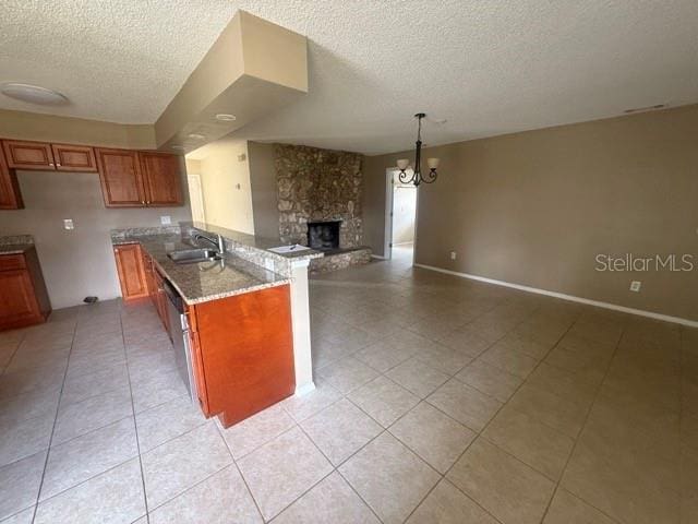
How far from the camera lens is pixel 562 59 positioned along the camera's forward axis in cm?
189

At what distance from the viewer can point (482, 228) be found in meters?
4.49

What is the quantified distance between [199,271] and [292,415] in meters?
1.22

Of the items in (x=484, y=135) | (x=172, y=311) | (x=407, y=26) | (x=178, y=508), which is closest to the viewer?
(x=178, y=508)

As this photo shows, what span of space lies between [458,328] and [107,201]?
4.53 m

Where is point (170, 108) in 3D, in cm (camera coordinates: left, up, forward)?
(179, 153, 276)

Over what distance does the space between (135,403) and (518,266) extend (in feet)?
15.5

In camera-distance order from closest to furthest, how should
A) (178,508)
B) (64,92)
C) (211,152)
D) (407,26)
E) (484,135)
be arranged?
(178,508), (407,26), (64,92), (484,135), (211,152)

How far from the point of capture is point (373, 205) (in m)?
6.20

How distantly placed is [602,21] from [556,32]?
20cm

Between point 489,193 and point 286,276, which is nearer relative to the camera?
point 286,276

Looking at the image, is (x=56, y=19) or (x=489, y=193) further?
(x=489, y=193)

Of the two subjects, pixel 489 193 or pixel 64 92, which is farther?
pixel 489 193

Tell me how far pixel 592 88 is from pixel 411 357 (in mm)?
2795

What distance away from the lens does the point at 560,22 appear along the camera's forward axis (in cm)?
151

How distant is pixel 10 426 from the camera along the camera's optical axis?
1.72 m

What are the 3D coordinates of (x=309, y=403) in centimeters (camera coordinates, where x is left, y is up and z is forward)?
(28, -99, 192)

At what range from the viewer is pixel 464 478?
4.59 feet

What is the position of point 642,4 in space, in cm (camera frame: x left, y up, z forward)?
(-148, 129, 139)

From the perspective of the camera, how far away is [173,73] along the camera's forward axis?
2.11m

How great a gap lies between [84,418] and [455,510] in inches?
88.9

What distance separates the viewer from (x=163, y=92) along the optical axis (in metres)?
2.47

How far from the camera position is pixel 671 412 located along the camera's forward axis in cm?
181
